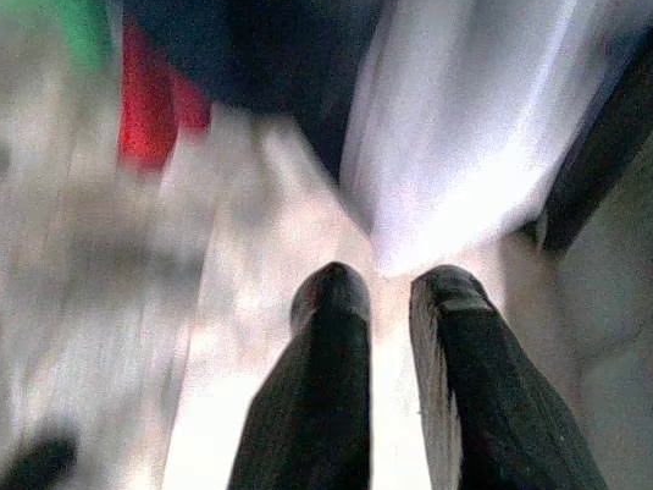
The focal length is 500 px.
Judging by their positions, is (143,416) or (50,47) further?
(50,47)

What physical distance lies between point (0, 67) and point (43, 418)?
0.65 m

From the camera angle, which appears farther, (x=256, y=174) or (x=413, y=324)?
(x=256, y=174)

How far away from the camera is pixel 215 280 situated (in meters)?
0.81

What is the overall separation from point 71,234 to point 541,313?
2.665 ft

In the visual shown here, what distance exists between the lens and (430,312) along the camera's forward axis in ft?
0.26

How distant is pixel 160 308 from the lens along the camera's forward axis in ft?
2.52

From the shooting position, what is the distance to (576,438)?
6.0 centimetres

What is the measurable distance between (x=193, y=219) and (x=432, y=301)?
820 mm

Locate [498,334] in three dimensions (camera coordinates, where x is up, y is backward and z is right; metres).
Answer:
(-0.013, -0.070, 0.025)

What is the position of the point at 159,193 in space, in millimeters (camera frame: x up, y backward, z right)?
(90, -878, -293)

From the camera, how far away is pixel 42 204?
32.96 inches

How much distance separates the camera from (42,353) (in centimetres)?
69.6

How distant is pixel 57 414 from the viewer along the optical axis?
65.0 cm

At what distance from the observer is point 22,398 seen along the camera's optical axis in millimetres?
657

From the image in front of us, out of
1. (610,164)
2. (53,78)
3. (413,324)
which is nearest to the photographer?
(413,324)

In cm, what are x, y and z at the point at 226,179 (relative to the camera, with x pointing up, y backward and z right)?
(12.0, -90.9, -18.2)

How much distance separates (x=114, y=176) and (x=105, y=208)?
0.07 metres

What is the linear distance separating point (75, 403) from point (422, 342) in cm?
70.5

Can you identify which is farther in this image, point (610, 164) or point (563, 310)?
point (563, 310)

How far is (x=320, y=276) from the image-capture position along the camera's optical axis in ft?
0.31

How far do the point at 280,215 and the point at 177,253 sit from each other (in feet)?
0.61

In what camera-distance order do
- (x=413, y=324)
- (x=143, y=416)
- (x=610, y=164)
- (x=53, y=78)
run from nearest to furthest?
1. (x=413, y=324)
2. (x=610, y=164)
3. (x=143, y=416)
4. (x=53, y=78)
